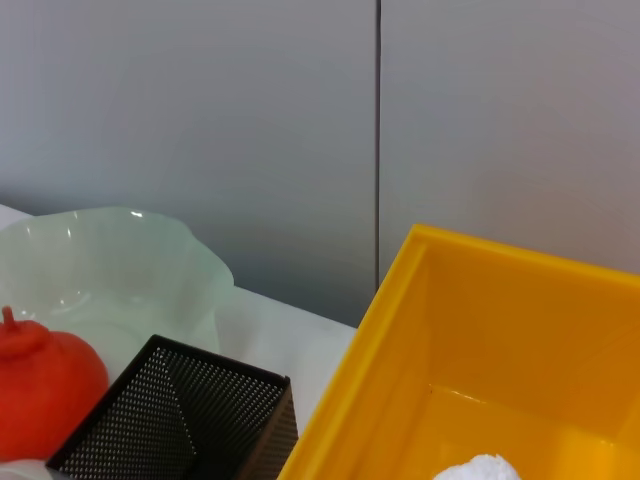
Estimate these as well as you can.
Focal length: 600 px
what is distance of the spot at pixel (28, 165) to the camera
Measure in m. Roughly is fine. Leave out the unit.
0.52

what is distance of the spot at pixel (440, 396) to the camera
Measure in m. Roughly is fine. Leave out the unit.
0.37

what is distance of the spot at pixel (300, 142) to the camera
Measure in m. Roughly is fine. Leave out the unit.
0.40

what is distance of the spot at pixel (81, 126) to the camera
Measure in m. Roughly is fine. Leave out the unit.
0.46

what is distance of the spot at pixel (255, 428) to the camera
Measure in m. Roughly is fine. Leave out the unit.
0.29

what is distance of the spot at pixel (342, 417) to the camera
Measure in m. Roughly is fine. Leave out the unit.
0.23

